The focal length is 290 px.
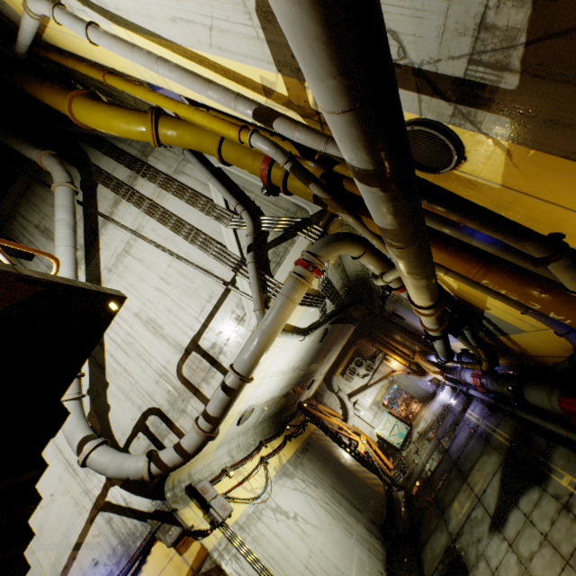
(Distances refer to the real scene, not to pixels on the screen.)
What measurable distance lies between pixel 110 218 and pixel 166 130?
3626 mm

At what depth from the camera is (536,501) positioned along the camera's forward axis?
21.8 feet

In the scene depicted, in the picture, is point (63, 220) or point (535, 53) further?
point (63, 220)

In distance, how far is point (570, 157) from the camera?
2.56 m

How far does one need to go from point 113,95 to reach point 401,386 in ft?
77.9

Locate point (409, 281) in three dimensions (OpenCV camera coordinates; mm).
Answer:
(1839, -103, 4375)

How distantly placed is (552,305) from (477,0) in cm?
472

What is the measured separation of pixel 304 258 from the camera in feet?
21.2

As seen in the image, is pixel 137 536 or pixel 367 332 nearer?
pixel 137 536

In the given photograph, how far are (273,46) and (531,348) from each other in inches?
375

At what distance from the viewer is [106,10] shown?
4855 millimetres

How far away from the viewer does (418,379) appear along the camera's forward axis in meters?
20.8

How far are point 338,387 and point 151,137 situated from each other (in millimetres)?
21224

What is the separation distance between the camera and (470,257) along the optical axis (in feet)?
17.0

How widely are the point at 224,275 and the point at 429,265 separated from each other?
5142 mm

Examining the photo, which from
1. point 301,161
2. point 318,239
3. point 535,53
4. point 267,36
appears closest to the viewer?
point 535,53

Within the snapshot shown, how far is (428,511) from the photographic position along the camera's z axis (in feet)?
36.7

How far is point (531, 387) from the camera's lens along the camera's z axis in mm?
7953

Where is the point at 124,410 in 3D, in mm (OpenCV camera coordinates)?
(-4358, 3278, 7684)

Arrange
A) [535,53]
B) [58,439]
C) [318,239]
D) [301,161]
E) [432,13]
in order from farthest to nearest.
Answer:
[58,439], [318,239], [301,161], [432,13], [535,53]

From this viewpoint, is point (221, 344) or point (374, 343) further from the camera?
point (374, 343)

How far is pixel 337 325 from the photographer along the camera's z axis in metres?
16.0

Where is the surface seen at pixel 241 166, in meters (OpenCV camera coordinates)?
(-1.19, -3.14, 7.41)
